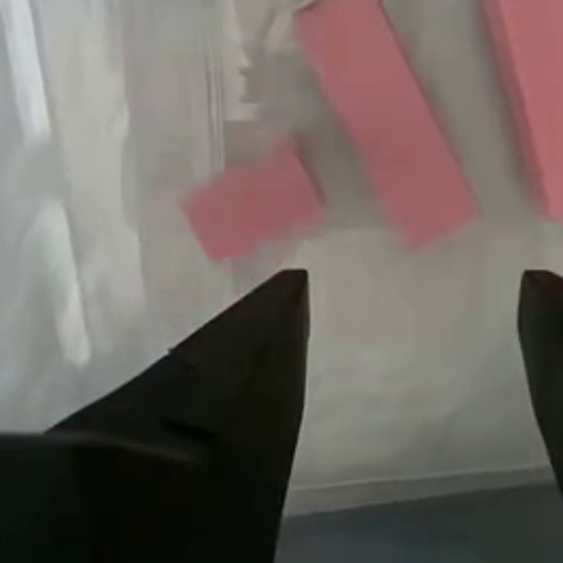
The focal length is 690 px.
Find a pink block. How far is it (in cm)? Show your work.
Pixel: (355, 54)
Edges: (350, 131), (423, 96)
Span in pixels = sqrt((423 - 350)**2 + (131 - 96)**2) = 81 px
Real span ~ 2.3 cm
Depth = focal length * real span / span in pixels = 690 * 2.3 / 81 = 19.6 cm
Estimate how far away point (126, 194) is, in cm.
20.8
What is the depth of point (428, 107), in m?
0.194
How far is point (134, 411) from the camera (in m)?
0.063
